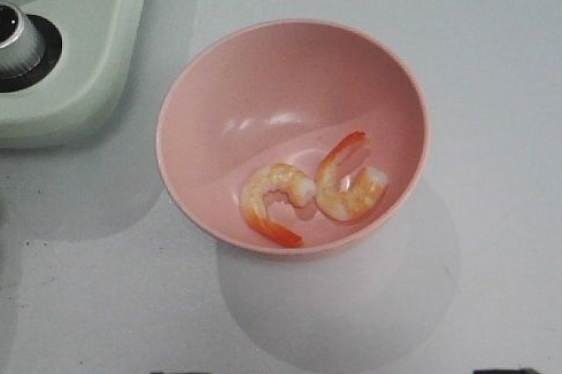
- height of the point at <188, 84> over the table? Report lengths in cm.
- About 5.7 cm
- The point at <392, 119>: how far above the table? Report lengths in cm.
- About 3.6 cm
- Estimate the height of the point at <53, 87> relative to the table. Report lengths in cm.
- About 6.0 cm
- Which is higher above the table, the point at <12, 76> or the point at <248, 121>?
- The point at <12, 76>
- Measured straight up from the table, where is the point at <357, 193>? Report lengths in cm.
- About 2.0 cm
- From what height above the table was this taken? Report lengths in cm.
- About 29.6 cm
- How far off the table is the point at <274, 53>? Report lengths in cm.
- About 4.8 cm
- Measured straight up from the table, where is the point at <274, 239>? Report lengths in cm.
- About 1.6 cm
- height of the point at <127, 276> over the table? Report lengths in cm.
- About 0.0 cm
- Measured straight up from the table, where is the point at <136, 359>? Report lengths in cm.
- About 0.0 cm
